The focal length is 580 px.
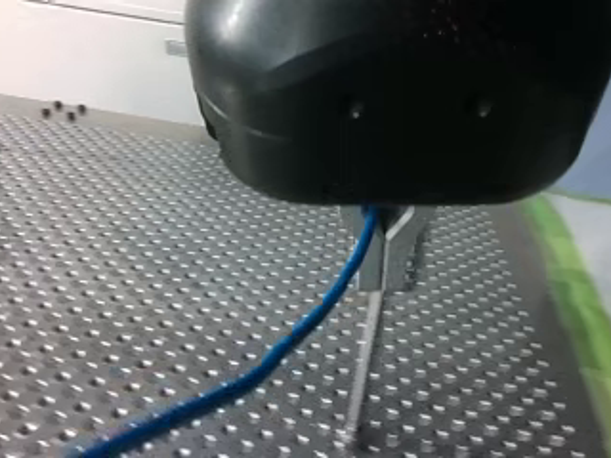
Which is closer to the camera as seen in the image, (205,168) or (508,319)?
(508,319)

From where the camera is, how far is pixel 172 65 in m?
1.182

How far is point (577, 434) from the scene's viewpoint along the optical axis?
34.3cm

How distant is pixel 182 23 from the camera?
3.755 feet

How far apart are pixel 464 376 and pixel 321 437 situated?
114 mm

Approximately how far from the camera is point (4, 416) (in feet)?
1.026

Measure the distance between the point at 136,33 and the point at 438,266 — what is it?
2.923 feet

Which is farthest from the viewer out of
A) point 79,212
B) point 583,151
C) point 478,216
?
point 583,151

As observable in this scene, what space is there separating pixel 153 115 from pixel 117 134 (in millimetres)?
581

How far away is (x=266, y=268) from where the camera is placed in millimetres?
469

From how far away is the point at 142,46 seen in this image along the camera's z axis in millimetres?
1171

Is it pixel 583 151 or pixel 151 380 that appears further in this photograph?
pixel 583 151

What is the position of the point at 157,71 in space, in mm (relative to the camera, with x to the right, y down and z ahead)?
(-294, -314, 1191)

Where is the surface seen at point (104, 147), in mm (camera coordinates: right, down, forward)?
(-216, -87, 643)

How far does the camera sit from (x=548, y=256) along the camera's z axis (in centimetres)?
54.4

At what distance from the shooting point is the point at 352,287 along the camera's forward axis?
18.01 inches

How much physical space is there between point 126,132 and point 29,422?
1.448 ft

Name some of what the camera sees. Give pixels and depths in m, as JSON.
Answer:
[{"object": "post", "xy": [363, 367], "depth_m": 0.299}]
